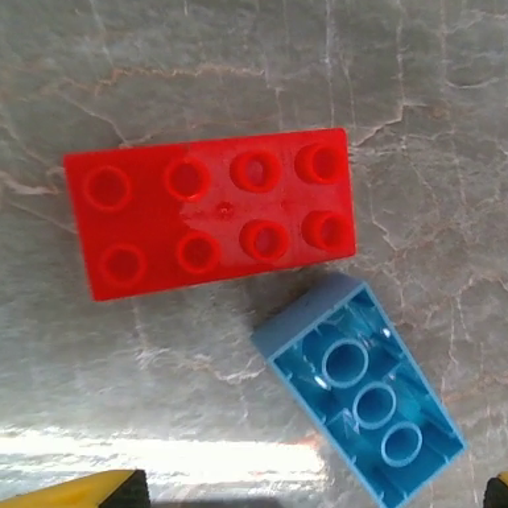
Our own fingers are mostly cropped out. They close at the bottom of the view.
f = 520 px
fingers to the glossy red lego located at 174,215 forward along the gripper's axis: 0.041 m
sideways alignment to the glossy red lego located at 174,215: 0.031 m to the left
remaining end effector advance to the smooth light blue lego located at 333,345: 0.045 m
